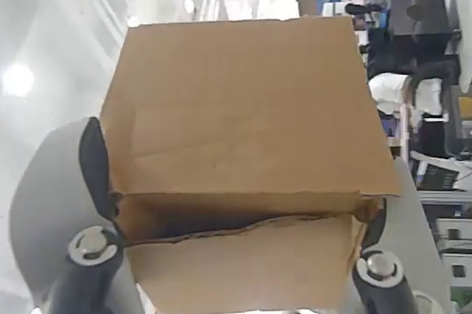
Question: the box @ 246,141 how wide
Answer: 7.2 centimeters

